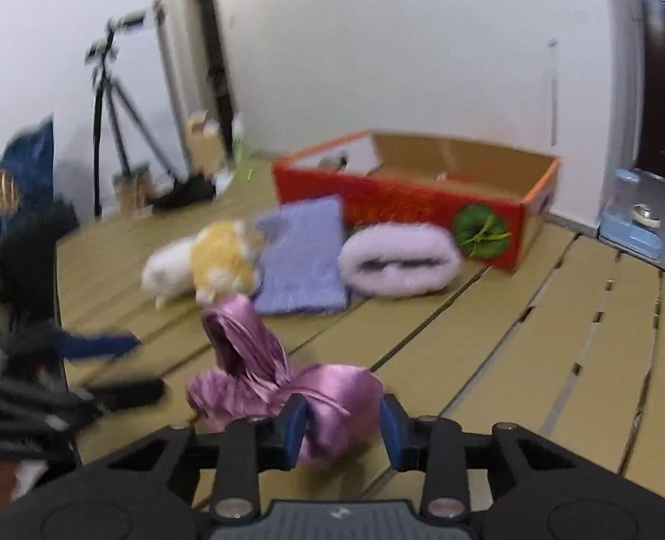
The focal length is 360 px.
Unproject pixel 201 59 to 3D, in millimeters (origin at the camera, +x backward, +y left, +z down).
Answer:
(-3295, 1422, -2352)

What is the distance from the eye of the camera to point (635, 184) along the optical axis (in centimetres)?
103.0

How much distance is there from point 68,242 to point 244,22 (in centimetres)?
258.3

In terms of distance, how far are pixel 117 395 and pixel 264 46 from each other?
9.214ft

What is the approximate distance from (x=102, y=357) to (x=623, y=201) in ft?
5.415

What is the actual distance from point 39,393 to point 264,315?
0.199 meters

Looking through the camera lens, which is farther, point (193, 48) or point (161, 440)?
point (193, 48)

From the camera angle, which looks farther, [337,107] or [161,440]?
[337,107]

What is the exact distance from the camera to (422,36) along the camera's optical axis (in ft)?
4.620

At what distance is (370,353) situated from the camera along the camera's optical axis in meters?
0.245

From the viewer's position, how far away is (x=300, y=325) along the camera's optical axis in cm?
28.1

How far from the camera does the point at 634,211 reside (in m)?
1.125

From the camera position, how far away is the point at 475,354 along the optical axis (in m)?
0.229

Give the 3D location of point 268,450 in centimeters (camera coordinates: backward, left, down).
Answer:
(-8.7, 1.8, 4.7)

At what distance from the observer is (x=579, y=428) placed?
164 mm

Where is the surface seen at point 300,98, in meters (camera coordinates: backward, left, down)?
(-2.288, 0.221, -1.186)

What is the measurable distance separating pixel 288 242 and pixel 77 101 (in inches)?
53.04

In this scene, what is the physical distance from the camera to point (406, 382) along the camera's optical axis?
219 millimetres

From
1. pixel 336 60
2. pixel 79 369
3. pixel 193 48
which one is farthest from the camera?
pixel 193 48

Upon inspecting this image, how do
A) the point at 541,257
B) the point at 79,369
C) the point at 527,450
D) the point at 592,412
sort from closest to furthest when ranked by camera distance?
1. the point at 527,450
2. the point at 592,412
3. the point at 79,369
4. the point at 541,257

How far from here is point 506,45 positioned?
1.146 meters

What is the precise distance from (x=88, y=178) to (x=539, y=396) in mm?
1550
